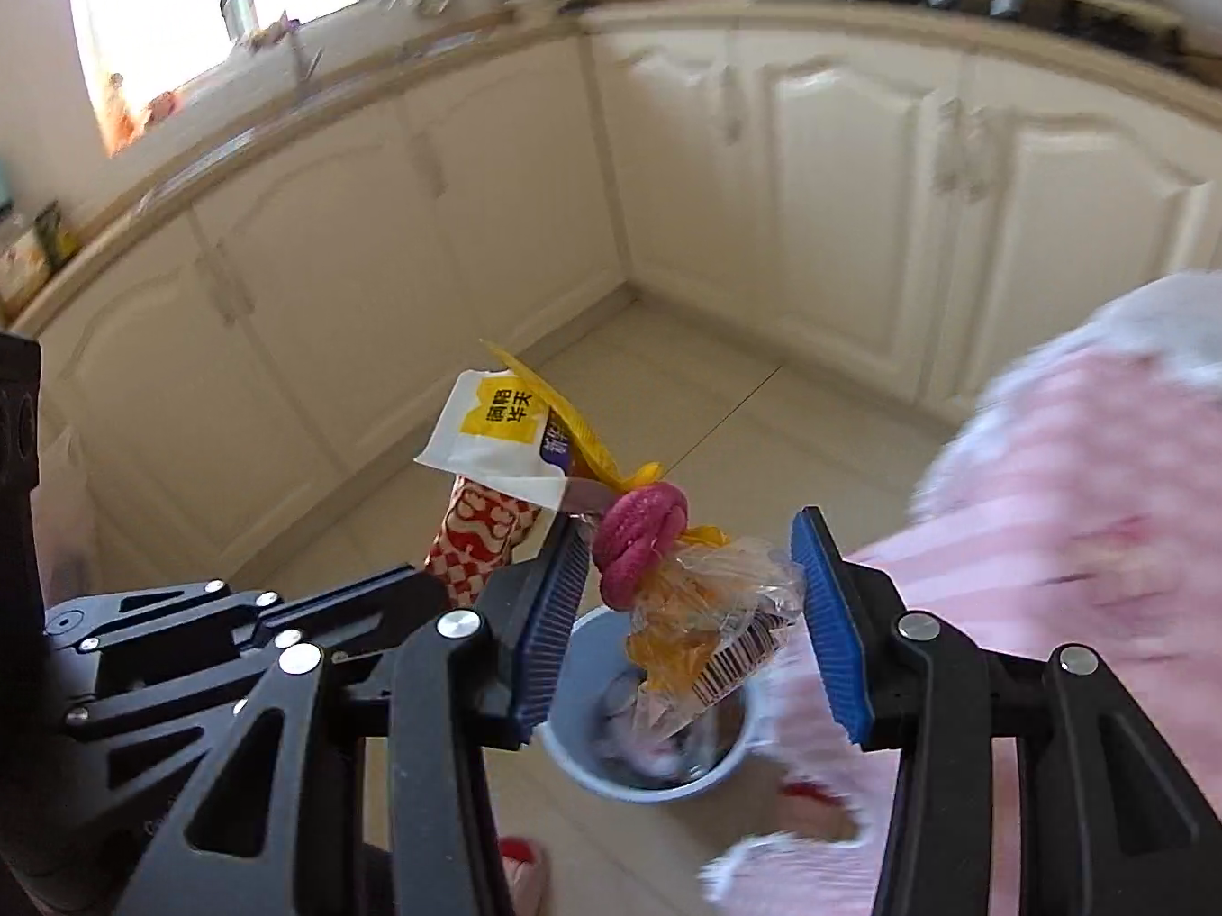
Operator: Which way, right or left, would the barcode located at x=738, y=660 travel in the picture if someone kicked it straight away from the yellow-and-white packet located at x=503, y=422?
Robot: Right.
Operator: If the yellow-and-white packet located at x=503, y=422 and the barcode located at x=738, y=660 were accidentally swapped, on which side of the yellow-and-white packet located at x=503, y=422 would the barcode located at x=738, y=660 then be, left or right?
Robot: Left.
